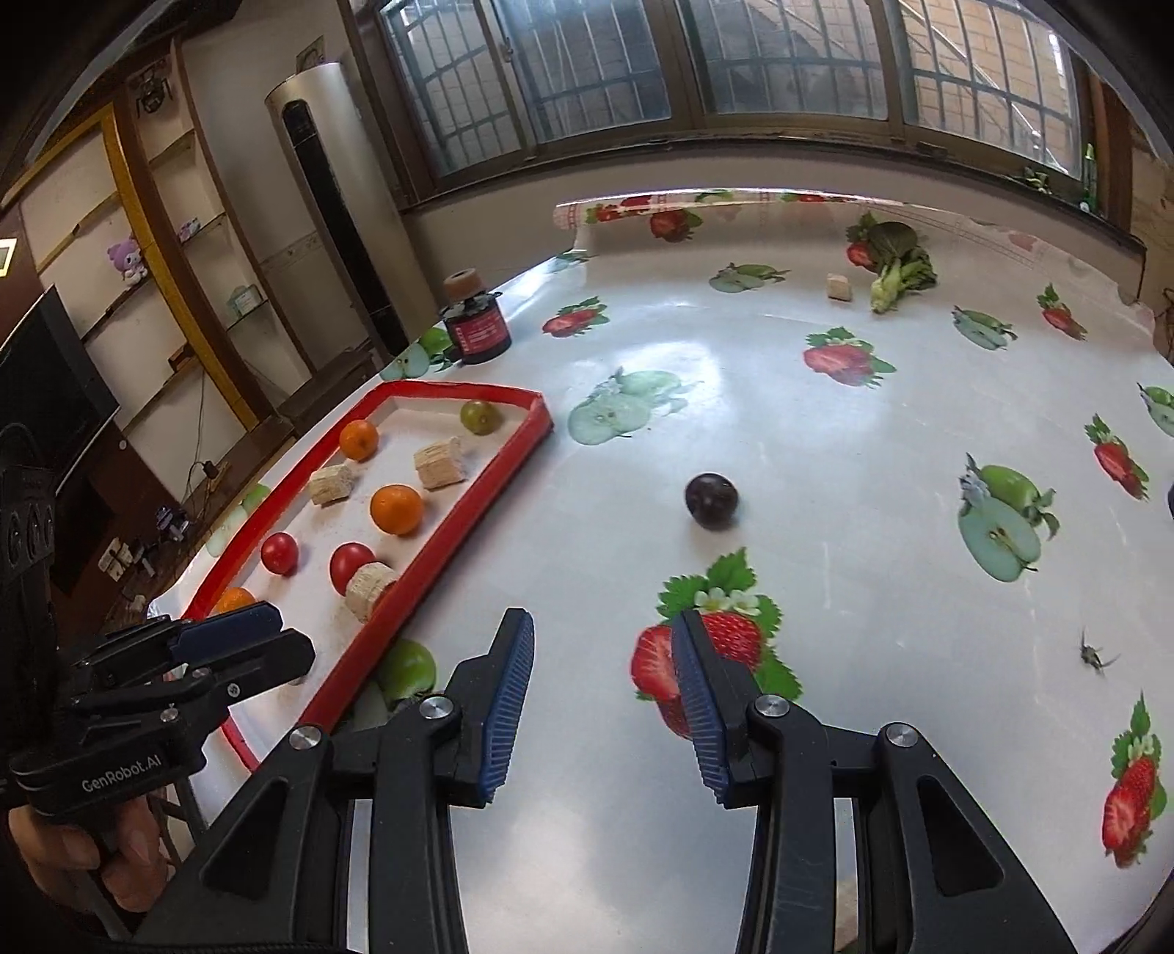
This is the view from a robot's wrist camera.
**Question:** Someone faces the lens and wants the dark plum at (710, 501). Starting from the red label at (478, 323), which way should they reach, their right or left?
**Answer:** left

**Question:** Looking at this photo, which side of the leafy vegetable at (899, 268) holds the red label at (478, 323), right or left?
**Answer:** left

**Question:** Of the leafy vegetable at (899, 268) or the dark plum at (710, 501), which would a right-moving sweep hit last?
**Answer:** the leafy vegetable

